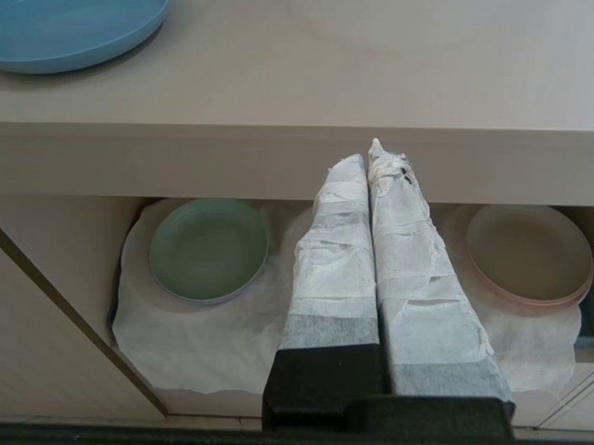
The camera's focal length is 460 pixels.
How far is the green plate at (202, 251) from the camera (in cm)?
74.1
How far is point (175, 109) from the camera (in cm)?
34.2
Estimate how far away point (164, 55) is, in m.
0.391
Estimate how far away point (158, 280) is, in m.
0.701
